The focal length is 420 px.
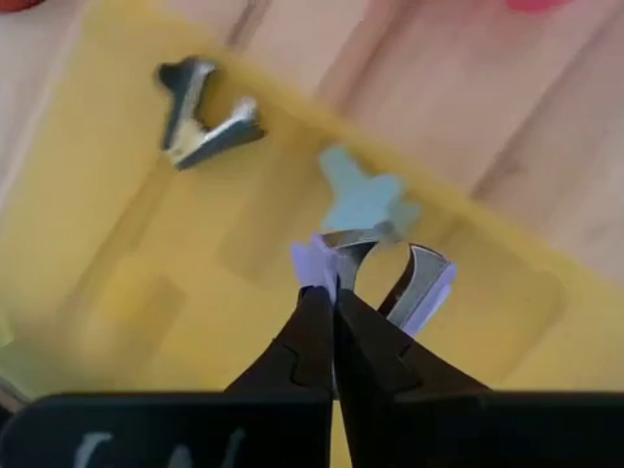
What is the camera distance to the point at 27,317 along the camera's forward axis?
0.250 m

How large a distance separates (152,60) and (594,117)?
21.2 centimetres

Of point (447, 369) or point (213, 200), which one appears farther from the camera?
point (213, 200)

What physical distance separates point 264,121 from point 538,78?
0.127m

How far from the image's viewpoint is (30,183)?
0.233 m

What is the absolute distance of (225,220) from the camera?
0.728 ft

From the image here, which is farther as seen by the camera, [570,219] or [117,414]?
[570,219]

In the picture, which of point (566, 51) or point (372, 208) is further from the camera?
point (566, 51)

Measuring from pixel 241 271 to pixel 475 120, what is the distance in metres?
0.137

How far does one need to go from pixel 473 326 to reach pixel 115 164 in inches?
8.15

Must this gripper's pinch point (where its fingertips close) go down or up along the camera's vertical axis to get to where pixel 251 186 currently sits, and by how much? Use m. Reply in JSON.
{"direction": "up", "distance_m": 0.045}

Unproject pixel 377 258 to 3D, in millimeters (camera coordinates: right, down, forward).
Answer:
(33, 12, 214)

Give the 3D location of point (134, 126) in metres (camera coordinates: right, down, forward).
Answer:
(-0.095, -0.057, 0.220)

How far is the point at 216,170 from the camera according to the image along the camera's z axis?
0.218 meters

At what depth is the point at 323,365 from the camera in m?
0.066

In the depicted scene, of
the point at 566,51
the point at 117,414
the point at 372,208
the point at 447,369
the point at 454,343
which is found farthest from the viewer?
the point at 454,343

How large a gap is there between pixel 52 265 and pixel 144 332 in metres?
0.068

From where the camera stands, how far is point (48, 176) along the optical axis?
231 millimetres

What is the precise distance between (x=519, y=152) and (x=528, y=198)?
22 mm

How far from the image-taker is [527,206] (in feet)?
0.659

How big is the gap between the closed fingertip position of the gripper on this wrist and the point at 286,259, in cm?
11.3

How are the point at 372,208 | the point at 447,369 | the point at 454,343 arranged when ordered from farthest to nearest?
the point at 454,343, the point at 372,208, the point at 447,369

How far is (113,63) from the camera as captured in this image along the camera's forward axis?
8.50 inches

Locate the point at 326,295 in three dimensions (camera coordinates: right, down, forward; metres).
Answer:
(0.003, 0.015, 0.100)

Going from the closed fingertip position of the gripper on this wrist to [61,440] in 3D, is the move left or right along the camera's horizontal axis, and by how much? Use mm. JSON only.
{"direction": "left", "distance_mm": 26}

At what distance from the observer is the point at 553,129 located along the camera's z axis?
0.194 meters

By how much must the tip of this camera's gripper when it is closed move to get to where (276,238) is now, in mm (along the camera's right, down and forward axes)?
(-24, -18, 110)
